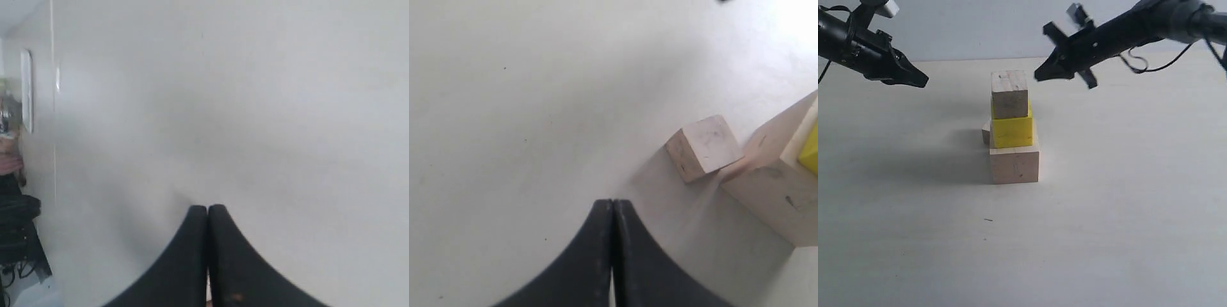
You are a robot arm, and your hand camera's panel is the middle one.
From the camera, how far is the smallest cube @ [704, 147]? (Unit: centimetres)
It's roughly 24.0 cm from the lens.

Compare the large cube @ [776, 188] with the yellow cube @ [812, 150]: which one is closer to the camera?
That's the yellow cube.

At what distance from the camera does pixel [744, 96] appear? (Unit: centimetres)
The camera is 31.5 cm from pixel [744, 96].

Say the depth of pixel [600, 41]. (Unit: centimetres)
About 30.9 cm from the camera.

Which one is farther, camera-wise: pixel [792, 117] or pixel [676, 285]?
Pixel [792, 117] sits farther back.

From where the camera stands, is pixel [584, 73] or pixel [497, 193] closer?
Pixel [497, 193] is the nearer one.

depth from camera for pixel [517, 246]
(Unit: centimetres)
It's about 23.0 cm away.

